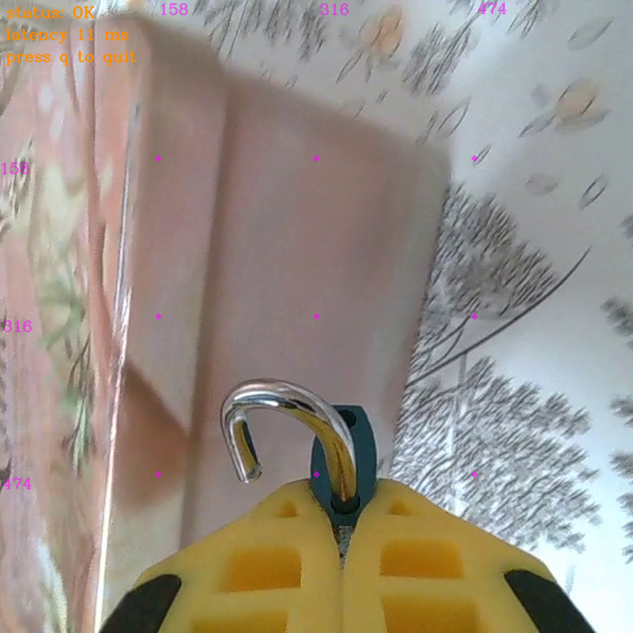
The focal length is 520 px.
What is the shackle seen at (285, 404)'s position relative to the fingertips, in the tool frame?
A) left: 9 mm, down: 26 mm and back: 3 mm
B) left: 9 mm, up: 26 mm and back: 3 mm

B

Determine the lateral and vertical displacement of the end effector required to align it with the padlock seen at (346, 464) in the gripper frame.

right: 1 mm and up: 16 mm

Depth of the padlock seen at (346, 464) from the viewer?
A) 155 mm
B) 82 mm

B

